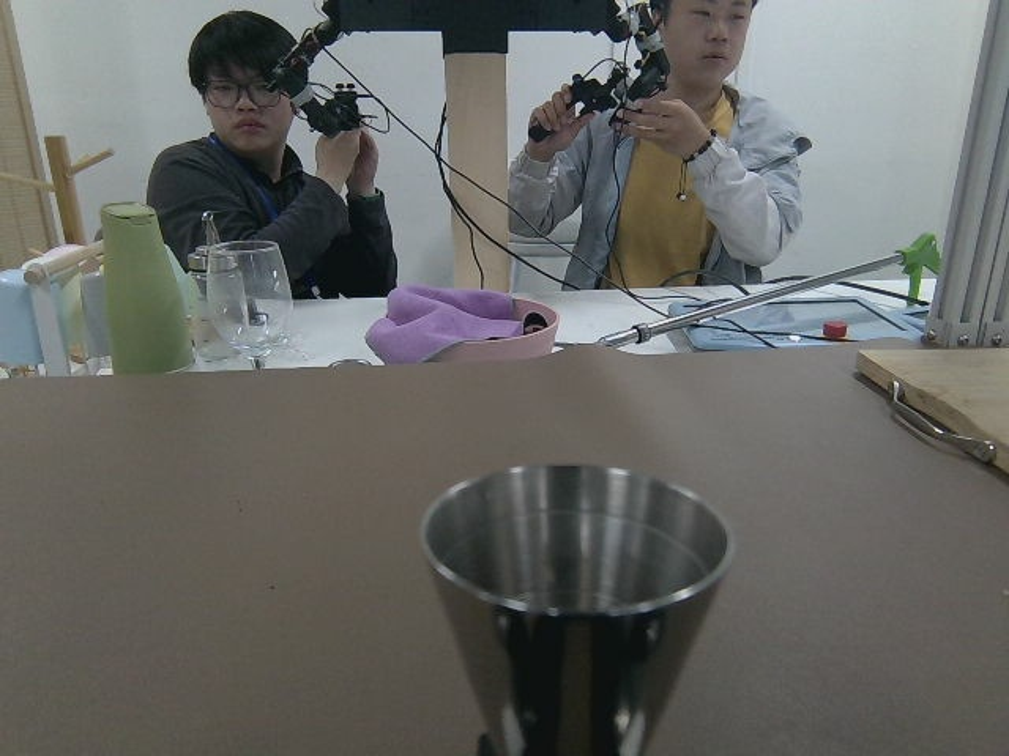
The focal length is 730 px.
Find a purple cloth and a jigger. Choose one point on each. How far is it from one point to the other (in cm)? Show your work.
Purple cloth: pixel (429, 318), depth ≈ 74.6 cm
Jigger: pixel (579, 574), depth ≈ 20.6 cm
Offset in the image plane ≈ 15.4 cm
Depth offset = 74.6 − 20.6 = 54.0 cm
Total distance = √(offset in the image plane² + depth offset²) = √(15.4² + 54.0²) = 56.2 cm
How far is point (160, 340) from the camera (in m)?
0.683
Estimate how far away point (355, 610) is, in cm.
32.6
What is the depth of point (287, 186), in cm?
144.4
